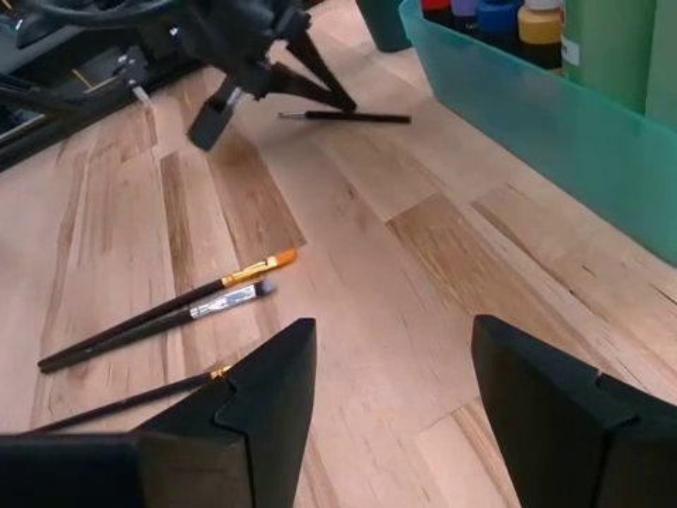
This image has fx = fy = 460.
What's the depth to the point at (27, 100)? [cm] 57.7 centimetres
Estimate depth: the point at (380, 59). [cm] 42.4 centimetres
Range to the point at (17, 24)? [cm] 93.3 centimetres
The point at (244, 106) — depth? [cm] 46.6 centimetres
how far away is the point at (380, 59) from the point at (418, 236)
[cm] 24.7 centimetres
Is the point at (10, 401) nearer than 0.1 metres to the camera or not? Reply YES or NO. NO
